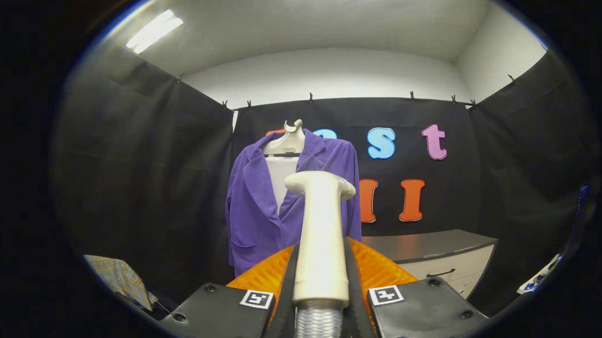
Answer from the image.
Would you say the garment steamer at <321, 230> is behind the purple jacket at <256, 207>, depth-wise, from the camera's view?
No.
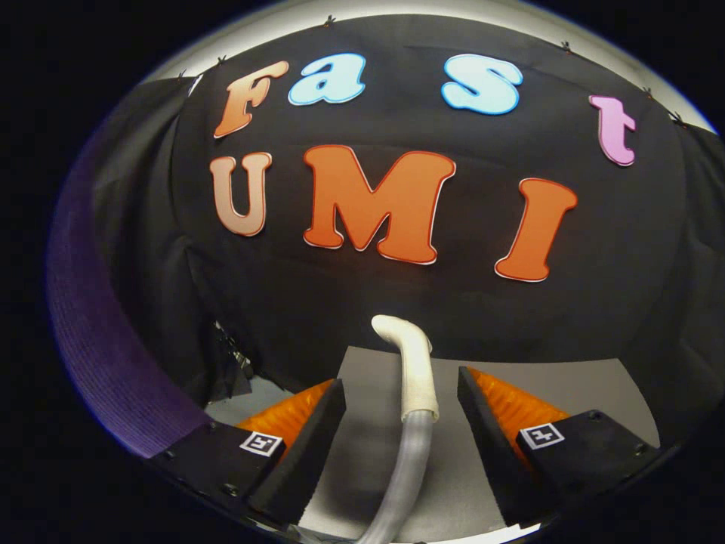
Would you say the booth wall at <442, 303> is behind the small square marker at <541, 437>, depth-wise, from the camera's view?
Yes.
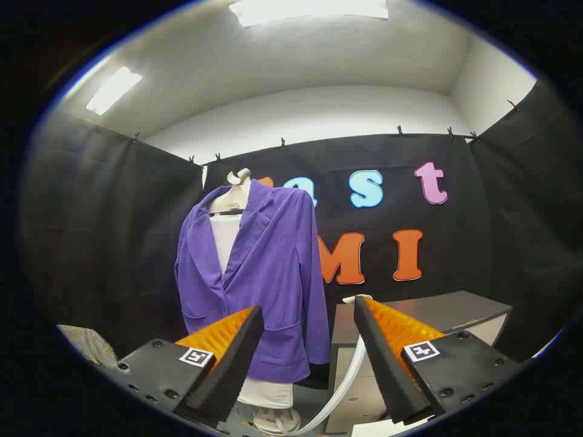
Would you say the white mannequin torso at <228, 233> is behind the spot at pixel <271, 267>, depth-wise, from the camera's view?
Yes.
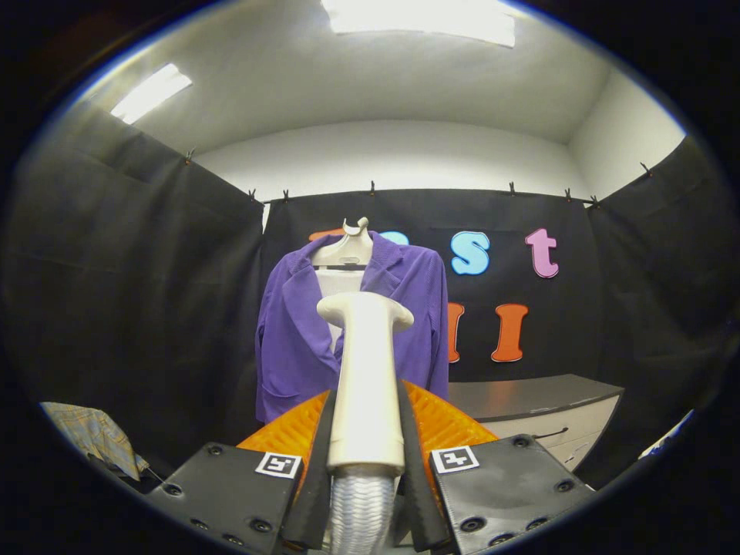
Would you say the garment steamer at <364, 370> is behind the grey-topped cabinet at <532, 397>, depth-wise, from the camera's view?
No.
